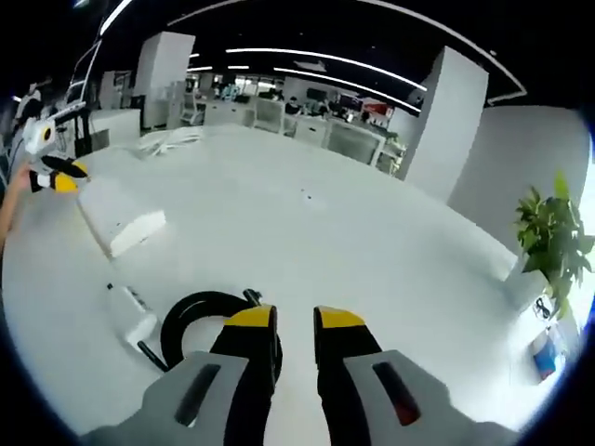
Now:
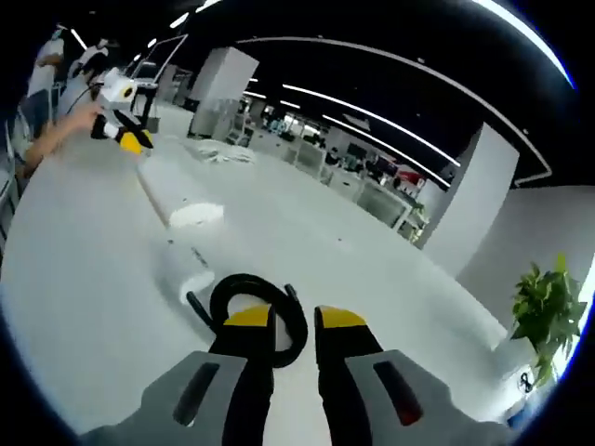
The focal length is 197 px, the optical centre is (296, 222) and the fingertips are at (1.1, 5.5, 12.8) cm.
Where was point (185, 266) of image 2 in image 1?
[125, 315]
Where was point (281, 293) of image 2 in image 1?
[241, 301]
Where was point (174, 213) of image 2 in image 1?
[113, 241]
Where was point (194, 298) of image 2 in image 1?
[145, 347]
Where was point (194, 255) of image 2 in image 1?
[132, 296]
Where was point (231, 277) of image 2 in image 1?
[177, 305]
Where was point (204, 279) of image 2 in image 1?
[148, 323]
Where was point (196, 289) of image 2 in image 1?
[144, 336]
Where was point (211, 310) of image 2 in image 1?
[164, 355]
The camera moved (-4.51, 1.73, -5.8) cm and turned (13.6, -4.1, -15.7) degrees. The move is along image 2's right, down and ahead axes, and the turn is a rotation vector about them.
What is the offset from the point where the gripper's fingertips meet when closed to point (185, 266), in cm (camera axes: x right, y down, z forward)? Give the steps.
Same point in image 1: (125, 315)
Lens distortion: too large to triangulate
Depth: about 14.6 cm
Right of the camera: about -9.4 cm
Down from the camera: about 3.7 cm
Offset = (right, down, depth) - fingertips = (-9.4, 3.7, 14.6) - (1.1, 5.5, 12.8) = (-10.5, -1.8, 1.8) cm
Between the fingers? no
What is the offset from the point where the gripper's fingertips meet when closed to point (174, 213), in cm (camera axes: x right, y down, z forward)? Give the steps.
Same point in image 1: (113, 241)
Lens distortion: too large to triangulate
Depth: about 22.2 cm
Right of the camera: about -15.9 cm
Down from the camera: about -1.2 cm
Offset = (right, down, depth) - fingertips = (-15.9, -1.2, 22.2) - (1.1, 5.5, 12.8) = (-17.0, -6.7, 9.4) cm
Between the fingers? no
